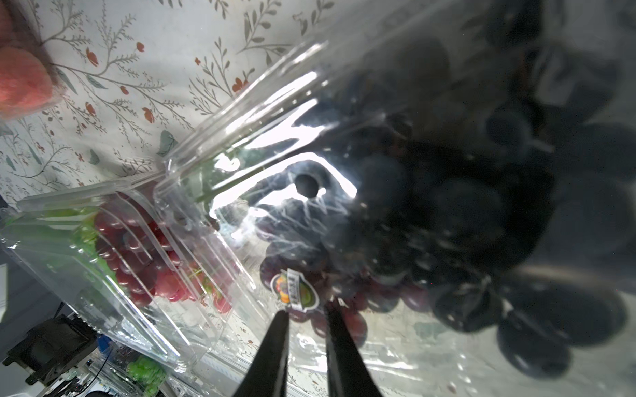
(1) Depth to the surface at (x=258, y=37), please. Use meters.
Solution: Somewhere near 0.116 meters.
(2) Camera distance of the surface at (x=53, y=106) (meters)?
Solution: It's roughly 0.215 meters from the lens.
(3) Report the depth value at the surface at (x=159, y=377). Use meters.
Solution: Approximately 0.703 meters.
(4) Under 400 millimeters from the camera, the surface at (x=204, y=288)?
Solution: yes
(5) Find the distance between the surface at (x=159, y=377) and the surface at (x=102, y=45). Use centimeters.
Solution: Looks like 89.1 centimeters.
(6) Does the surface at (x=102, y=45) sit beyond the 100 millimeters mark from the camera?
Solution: yes
